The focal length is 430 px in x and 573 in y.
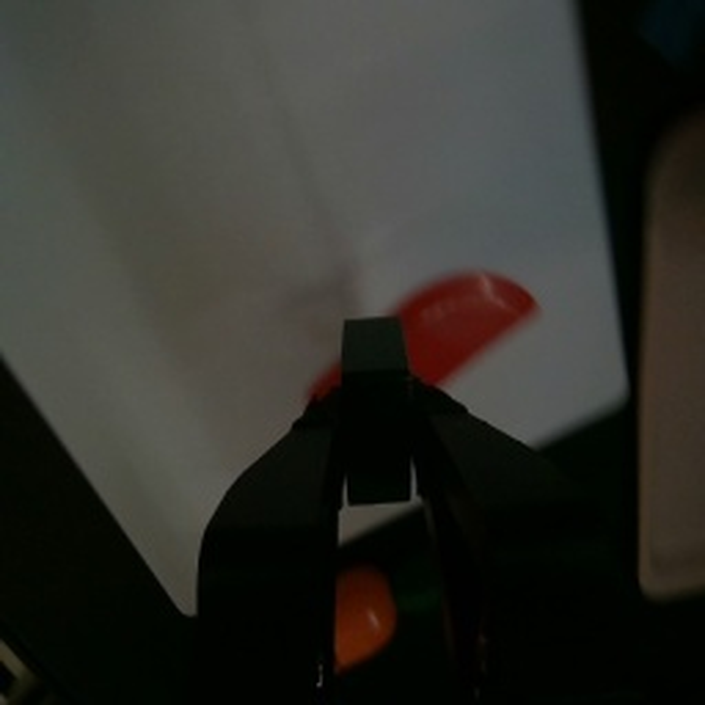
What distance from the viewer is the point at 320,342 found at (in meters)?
0.20

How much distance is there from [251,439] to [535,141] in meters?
0.16

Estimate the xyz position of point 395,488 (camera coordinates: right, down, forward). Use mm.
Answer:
(10, 26, 113)

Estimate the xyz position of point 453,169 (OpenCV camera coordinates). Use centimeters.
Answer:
(4.0, -5.6, 17.5)

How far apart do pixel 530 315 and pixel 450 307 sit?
0.126 ft

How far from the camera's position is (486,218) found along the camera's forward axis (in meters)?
0.18

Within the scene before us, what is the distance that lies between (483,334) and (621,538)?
14.2cm

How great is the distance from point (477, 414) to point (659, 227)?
0.10 meters

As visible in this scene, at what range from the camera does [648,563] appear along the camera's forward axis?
10.09 inches

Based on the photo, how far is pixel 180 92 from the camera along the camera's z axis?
160 mm

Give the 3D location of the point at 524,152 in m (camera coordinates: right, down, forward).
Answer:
(0.069, -0.061, 0.174)

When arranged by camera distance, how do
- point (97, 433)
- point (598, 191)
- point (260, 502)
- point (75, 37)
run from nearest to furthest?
point (260, 502) < point (75, 37) < point (598, 191) < point (97, 433)

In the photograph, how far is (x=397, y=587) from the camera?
0.795 ft

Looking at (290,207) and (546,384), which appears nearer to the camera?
(290,207)

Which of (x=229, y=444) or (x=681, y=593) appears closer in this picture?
(x=229, y=444)

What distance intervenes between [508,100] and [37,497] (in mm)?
264

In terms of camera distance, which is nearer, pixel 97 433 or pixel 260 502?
pixel 260 502

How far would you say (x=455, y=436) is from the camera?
10.1 centimetres

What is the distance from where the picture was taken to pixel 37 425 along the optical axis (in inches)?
8.09

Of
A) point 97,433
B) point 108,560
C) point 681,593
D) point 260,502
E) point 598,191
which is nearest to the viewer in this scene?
point 260,502

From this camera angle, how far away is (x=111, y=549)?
234mm

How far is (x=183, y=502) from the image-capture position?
0.23 metres

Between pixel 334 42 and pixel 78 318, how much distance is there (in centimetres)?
13.9
